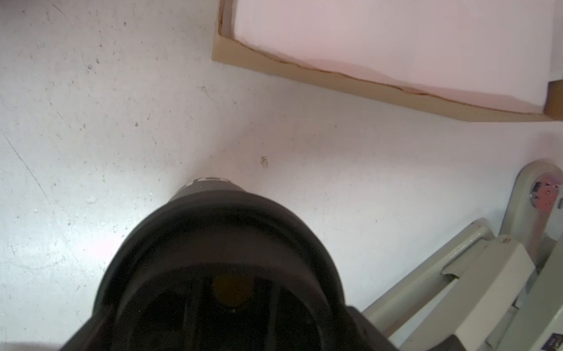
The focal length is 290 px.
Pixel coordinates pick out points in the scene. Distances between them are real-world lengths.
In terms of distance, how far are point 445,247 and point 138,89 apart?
10.36 inches

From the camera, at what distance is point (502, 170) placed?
0.267 meters

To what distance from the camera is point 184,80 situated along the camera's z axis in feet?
0.603

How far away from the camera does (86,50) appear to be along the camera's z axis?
0.532 ft

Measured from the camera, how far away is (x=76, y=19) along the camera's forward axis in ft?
0.517

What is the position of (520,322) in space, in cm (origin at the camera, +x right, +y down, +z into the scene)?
(17.4, 10.2, 25.9)

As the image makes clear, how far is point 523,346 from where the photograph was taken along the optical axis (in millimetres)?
255

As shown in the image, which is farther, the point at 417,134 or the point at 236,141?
the point at 417,134

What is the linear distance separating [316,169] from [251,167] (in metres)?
0.050

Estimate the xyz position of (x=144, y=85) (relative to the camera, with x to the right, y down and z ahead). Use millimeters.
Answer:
(-93, -57, 176)

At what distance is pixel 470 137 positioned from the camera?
255 millimetres

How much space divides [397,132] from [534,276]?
15.0 centimetres

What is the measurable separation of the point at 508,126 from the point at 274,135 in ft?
0.621

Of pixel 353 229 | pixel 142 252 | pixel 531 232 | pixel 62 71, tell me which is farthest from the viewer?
pixel 531 232

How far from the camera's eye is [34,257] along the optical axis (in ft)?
0.567

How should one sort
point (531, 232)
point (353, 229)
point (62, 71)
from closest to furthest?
point (62, 71) < point (353, 229) < point (531, 232)

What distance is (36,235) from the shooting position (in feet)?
0.560

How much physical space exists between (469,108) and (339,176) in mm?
87

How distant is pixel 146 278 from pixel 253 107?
0.145 meters

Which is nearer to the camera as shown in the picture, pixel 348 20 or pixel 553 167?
pixel 348 20

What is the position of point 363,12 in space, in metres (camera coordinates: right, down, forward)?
(0.045, -0.087, 0.171)

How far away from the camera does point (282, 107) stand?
20.7 centimetres

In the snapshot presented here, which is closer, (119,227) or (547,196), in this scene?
(119,227)
